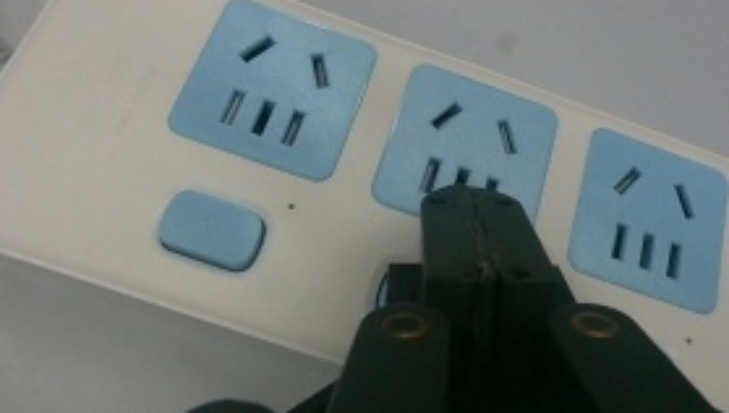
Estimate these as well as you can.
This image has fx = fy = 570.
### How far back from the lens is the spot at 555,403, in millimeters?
about 68 millimeters

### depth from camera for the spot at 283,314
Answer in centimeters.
about 10.6 centimeters

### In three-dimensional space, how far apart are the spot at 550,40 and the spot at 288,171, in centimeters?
about 9.9 centimeters

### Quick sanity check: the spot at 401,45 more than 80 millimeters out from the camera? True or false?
true

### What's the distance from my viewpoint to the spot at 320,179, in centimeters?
about 11.4 centimeters

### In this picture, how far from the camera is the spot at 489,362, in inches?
about 3.0 inches

